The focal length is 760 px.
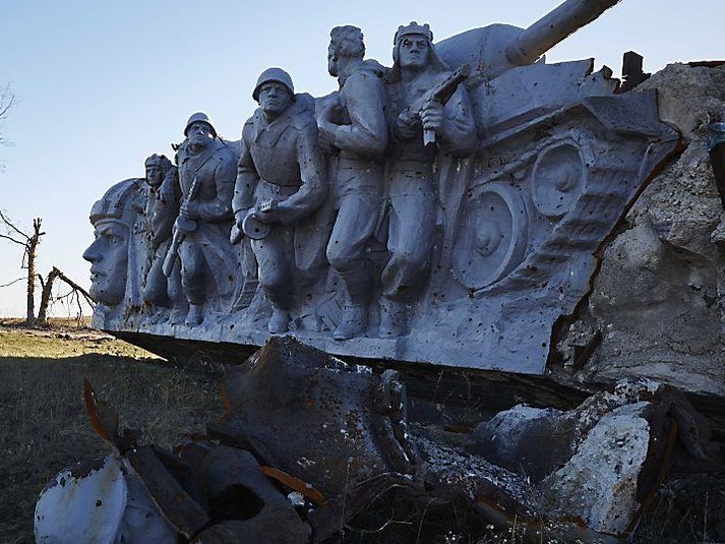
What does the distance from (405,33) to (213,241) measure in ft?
8.90

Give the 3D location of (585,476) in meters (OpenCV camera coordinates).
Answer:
(0.67, 0.62, 2.36)

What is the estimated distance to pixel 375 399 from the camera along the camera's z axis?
2613mm

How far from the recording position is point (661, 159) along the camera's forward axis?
3.60 m

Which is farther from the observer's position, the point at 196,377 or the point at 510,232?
the point at 196,377

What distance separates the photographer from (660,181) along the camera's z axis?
355cm

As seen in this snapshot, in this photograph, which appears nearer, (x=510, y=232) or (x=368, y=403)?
(x=368, y=403)

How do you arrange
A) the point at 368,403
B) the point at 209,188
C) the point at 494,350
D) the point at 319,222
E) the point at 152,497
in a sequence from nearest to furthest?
the point at 152,497 → the point at 368,403 → the point at 494,350 → the point at 319,222 → the point at 209,188

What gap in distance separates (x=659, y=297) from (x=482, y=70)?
195 centimetres

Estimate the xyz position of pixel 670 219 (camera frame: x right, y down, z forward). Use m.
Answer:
(1.32, -0.23, 3.38)

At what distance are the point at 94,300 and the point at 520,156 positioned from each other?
605cm

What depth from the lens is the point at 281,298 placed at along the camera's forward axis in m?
5.52

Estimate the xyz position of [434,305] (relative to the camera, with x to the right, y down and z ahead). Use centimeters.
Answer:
(43, 20, 461)

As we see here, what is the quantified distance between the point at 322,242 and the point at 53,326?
1446 cm

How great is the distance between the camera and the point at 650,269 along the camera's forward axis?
3.48 m

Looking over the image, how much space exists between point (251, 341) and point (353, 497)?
3.65 m

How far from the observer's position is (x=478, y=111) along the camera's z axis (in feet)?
14.8

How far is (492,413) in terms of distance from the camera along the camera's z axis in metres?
4.51

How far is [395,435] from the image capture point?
2.53m

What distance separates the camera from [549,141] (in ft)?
13.5

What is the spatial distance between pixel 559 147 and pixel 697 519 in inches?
78.7

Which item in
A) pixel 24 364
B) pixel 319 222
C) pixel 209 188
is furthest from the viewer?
pixel 24 364
